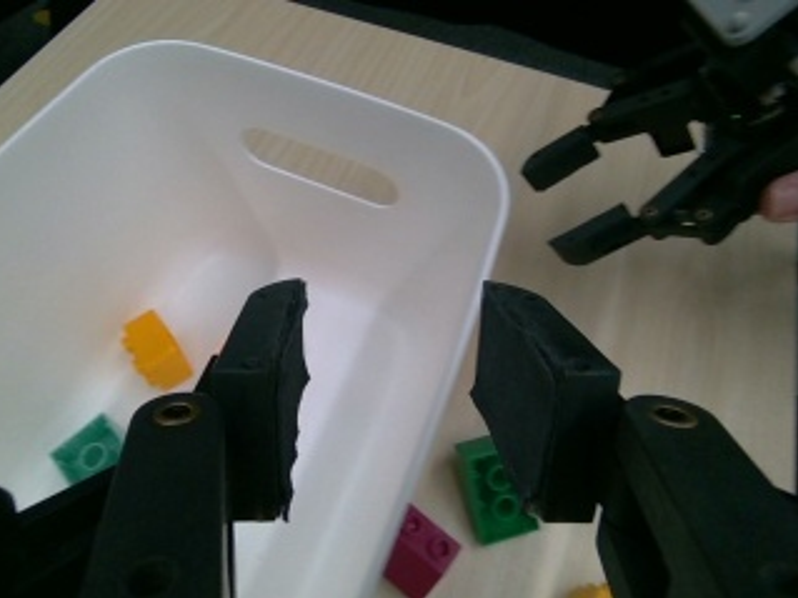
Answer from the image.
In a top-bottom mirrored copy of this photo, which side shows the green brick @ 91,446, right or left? left
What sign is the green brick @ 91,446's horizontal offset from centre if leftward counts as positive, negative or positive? positive
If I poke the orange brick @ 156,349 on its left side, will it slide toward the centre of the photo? yes
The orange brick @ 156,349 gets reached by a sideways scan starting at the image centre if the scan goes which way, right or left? left
